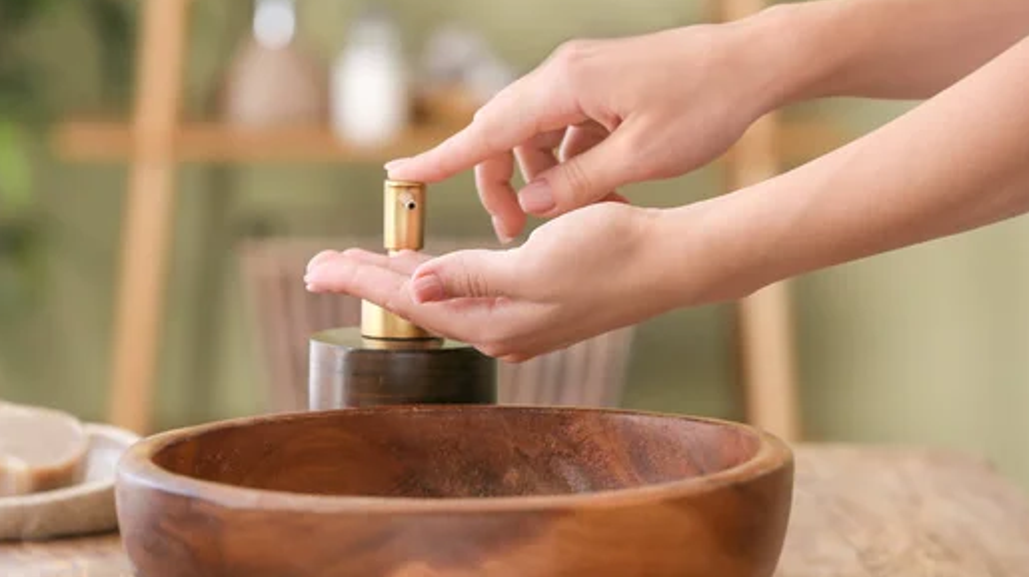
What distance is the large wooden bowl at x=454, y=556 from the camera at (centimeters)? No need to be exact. 101 centimeters
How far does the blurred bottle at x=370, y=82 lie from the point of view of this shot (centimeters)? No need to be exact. 279 centimeters
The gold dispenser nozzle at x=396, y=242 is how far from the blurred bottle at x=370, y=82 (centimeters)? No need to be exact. 148 centimeters
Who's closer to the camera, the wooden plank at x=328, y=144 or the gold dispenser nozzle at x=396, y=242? the gold dispenser nozzle
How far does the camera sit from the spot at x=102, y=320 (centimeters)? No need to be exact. 311 centimeters
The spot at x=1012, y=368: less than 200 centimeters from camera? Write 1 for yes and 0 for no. 0
